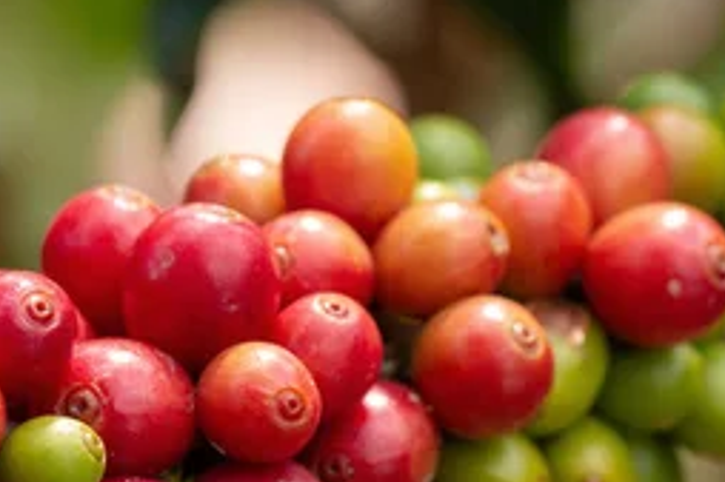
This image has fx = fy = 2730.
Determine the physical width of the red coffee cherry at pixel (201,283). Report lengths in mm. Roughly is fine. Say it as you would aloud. fourteen millimetres
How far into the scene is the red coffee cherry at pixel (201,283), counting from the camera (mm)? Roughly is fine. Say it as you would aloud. two hundred thirty-eight millimetres
